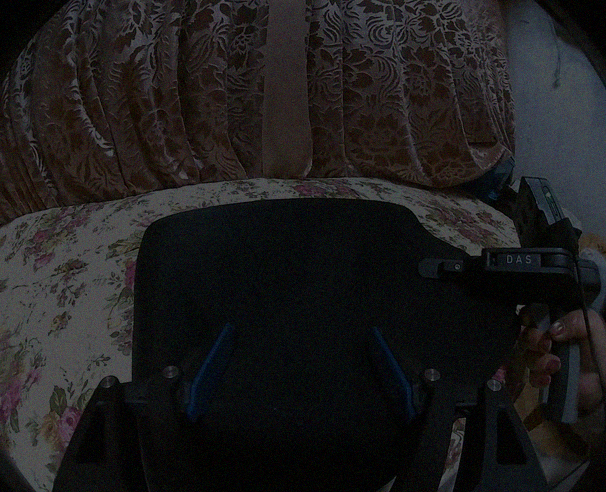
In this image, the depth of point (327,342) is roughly 12.2 cm.
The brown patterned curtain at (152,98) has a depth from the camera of 30.9 cm.
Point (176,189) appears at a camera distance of 42.7 cm.
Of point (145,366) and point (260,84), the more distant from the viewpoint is point (260,84).
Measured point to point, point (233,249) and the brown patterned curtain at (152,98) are 44.2 cm apart.
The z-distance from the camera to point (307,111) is 41.7 cm.
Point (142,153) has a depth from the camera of 38.1 cm.
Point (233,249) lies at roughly 15.7 cm from the camera.
